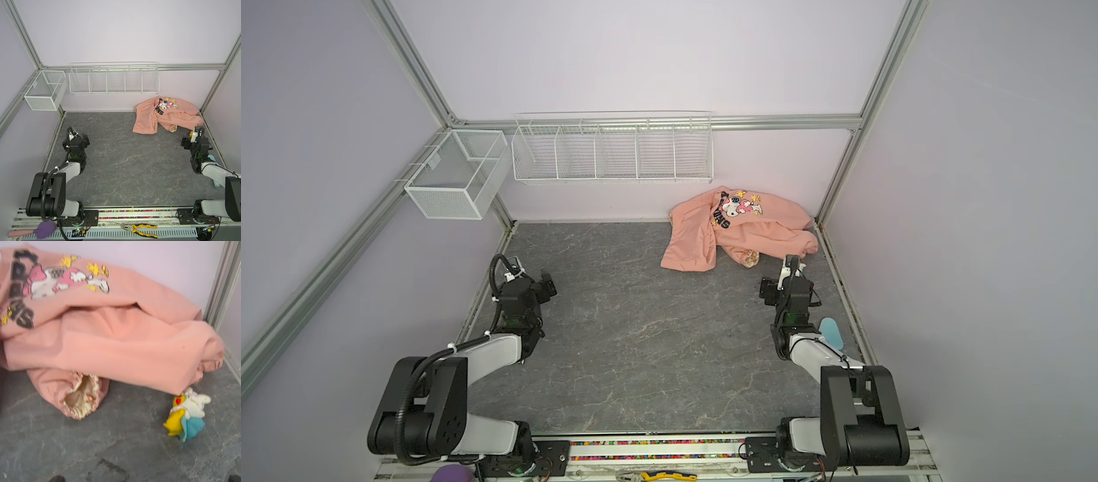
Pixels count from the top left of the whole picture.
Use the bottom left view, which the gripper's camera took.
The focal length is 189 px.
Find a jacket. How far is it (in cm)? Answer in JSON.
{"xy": [95, 345], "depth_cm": 24.7}
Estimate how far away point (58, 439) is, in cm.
24.6
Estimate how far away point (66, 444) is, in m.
0.24
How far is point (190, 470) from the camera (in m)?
0.23
